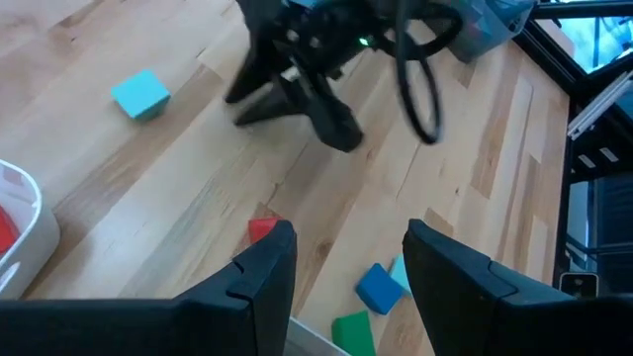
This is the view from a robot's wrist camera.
How far must the end effector move forward until its tips are level with the blue cube at (379,291) in centimetres? Return JSON.
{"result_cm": 15.1}
Figure out whether the blue cube at (379,291) lies left or right of the hand. Return JSON.
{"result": "right"}
Which way must you shift to be aligned with the light-blue block at (141,95): left or right? Return JSON.
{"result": "left"}
Measured only along the gripper's pointing direction, how far away from the fingertips is the light-blue block at (141,95) in centimetres? Return JSON.
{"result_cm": 17.5}
